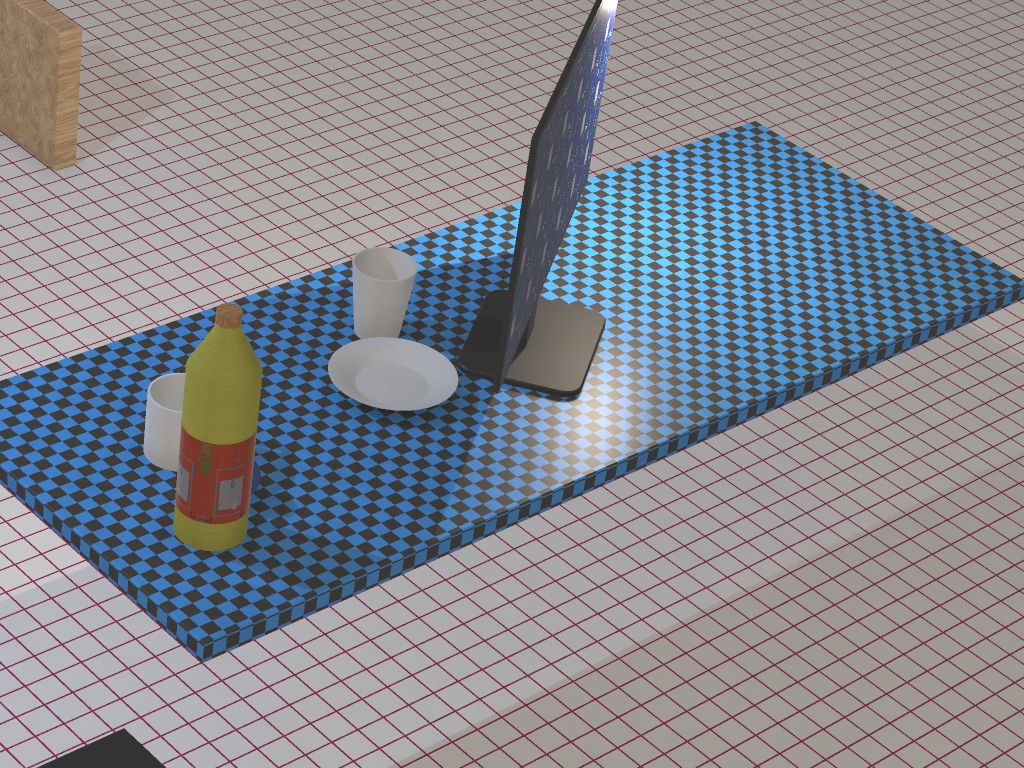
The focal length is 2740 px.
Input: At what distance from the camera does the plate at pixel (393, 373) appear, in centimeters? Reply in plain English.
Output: The camera sees the plate at pixel (393, 373) at a depth of 360 centimeters.
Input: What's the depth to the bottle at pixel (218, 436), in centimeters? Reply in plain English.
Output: From the lens, the bottle at pixel (218, 436) is about 315 centimeters away.
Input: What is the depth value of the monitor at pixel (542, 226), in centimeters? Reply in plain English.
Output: In camera coordinates, the monitor at pixel (542, 226) has a depth of 346 centimeters.
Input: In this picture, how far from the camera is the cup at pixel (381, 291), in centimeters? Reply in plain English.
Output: The camera sees the cup at pixel (381, 291) at a depth of 361 centimeters.
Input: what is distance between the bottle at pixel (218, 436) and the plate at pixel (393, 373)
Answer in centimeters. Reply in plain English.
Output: Measured in 3D, the distance from the bottle at pixel (218, 436) to the plate at pixel (393, 373) is 49 centimeters.
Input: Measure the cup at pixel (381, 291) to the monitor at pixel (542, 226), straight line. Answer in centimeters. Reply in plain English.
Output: The distance of the cup at pixel (381, 291) from the monitor at pixel (542, 226) is about 27 centimeters.
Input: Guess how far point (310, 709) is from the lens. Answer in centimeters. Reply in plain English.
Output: Relative to the camera, point (310, 709) sits at a depth of 395 centimeters.
